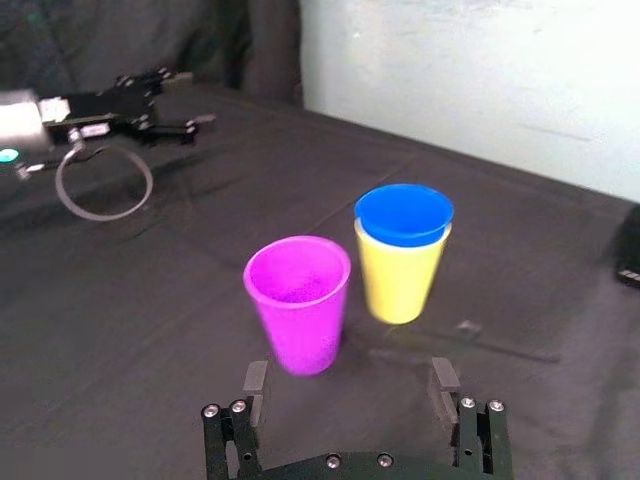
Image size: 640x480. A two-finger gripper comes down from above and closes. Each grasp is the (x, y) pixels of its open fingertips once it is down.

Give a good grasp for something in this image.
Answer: [[341, 238], [461, 248]]

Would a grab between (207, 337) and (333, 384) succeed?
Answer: No

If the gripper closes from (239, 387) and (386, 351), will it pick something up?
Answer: No

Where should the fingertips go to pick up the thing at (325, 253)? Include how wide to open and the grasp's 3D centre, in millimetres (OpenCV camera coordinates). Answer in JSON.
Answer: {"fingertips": [[236, 310], [366, 293]], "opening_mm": 86, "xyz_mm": [-14, 37, 261]}

